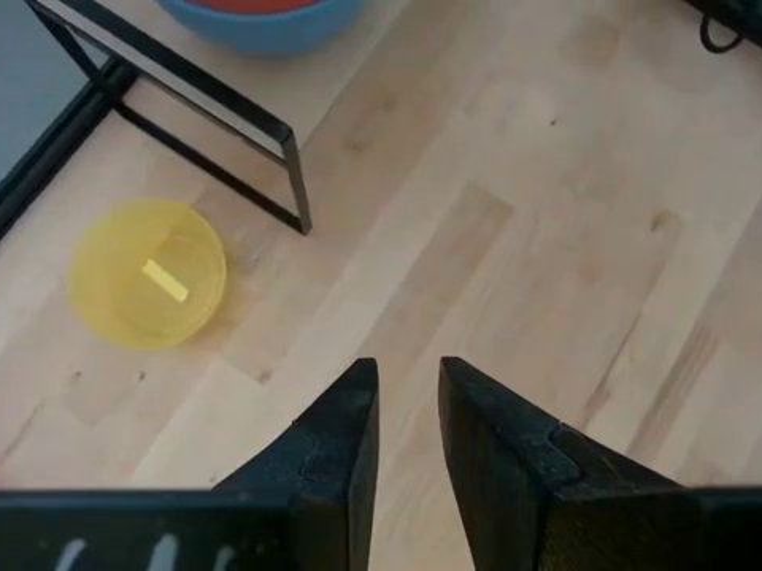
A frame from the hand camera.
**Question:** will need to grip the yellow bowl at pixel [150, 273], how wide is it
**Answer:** Around 12.3 centimeters

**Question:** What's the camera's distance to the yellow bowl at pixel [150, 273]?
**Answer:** Around 43.1 centimeters

